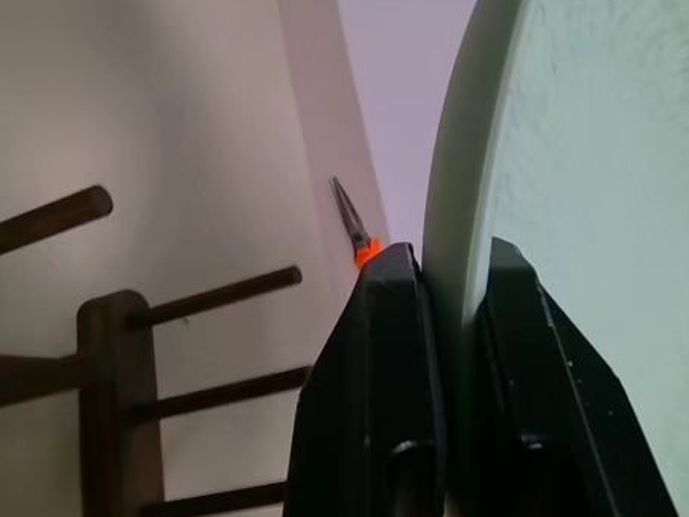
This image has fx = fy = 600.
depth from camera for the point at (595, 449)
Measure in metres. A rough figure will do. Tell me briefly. 0.06 meters.
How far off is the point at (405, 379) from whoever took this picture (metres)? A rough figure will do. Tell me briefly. Around 0.07 meters.
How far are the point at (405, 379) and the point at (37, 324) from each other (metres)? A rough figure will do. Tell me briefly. Estimated: 0.21 meters.
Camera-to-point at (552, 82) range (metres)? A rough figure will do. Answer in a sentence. I'd say 0.13 meters.
